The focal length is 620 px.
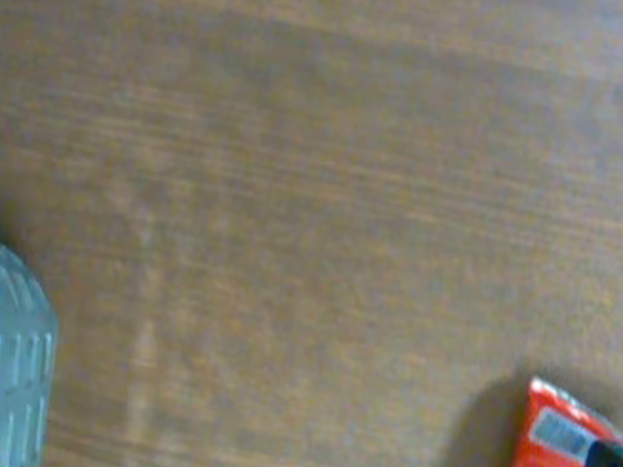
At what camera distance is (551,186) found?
0.363 m

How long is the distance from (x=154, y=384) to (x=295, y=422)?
0.082 meters

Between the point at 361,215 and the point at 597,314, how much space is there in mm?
144

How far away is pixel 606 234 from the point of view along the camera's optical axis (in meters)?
0.359

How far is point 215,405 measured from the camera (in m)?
0.339

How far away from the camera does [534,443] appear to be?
323 mm

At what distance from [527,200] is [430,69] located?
0.311 feet

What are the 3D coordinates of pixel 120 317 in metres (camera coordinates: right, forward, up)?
(-0.109, 0.344, -0.048)

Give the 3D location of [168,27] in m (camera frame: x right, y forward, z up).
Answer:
(-0.086, 0.370, 0.123)

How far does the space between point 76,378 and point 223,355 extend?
0.084 metres

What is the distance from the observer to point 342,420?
0.340 metres

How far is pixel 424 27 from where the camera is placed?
37.4 centimetres

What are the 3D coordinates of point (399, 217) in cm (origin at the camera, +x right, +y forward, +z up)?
(5.0, 35.7, 0.9)

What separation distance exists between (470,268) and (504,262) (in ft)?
0.065

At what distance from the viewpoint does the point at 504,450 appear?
340mm

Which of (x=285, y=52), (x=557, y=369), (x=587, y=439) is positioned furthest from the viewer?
(x=285, y=52)

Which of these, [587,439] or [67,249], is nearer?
[587,439]

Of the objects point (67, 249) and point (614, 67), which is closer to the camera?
point (67, 249)

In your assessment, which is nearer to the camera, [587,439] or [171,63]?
[587,439]

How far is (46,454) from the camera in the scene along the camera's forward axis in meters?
0.332

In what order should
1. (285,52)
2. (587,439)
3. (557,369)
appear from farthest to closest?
(285,52), (557,369), (587,439)

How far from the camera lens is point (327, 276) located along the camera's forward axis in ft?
1.152

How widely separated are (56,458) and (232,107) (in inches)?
8.82
